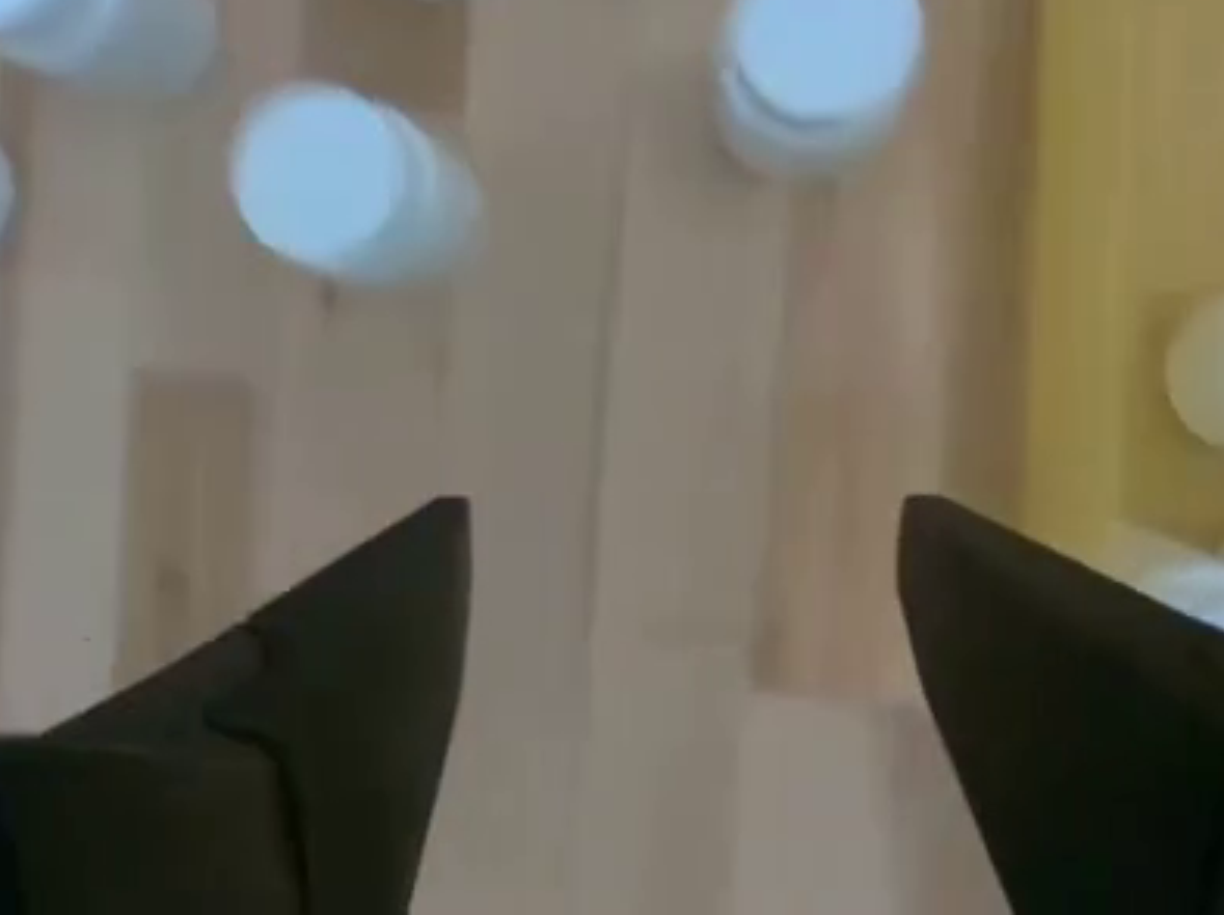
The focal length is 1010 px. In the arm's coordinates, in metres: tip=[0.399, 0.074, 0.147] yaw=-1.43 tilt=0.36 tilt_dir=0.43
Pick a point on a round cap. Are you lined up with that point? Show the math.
Round cap: pixel (826, 26)
Going straight down, the gripper lands at: (697, 423)
Gap right in the picture: about 0.025 m
Gap up in the picture: about 0.081 m
Picture right, in the arm's axes = (cos(yaw), sin(yaw)) = (cos(-1.43), sin(-1.43)) = (0.140, -0.990)
Picture up, in the arm's axes = (-sin(yaw), cos(yaw)) = (0.990, 0.140)
Move = gap right * picture right + gap up * picture up = 0.025 * (0.140, -0.990) + 0.081 * (0.990, 0.140) = (0.084, -0.013) m
Goal = tip + move = (0.399, 0.074) + (0.084, -0.013) = (0.483, 0.061) m
Distance to move = sqrt(0.084^2 + (-0.013)^2) = 0.085 m
Lined up (within 0.02 m)? 0.085 >= 0.02, so no
